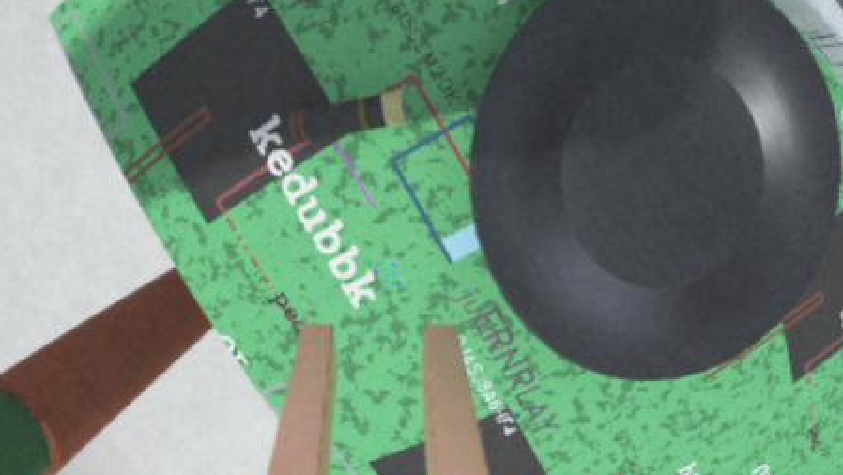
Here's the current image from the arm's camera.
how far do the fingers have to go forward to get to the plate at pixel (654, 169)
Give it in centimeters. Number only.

9.9

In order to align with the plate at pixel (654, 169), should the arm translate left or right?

right

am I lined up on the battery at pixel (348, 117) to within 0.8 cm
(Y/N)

N

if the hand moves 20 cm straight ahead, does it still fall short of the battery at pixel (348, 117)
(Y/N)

N

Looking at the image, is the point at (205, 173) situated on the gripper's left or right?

left

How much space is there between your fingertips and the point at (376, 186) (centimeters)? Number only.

11.8

